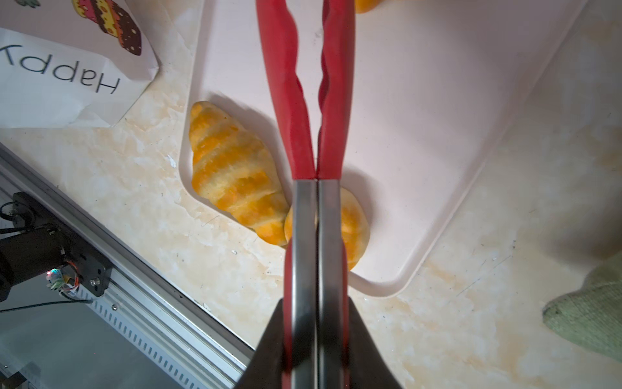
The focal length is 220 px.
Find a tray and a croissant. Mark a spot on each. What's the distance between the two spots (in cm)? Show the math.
Tray: at (452, 60), depth ≈ 16.9 cm
Croissant: at (234, 169), depth ≈ 19.0 cm
Gap in the image plane ≈ 19.2 cm
Depth gap = 19.0 - 16.9 = 2.1 cm
Straight-line distance = √(gap in the image plane² + depth gap²) = √(19.2² + 2.1²) = 19.3 cm
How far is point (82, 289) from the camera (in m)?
0.366
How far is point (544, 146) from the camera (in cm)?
16.6
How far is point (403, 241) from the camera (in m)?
0.209
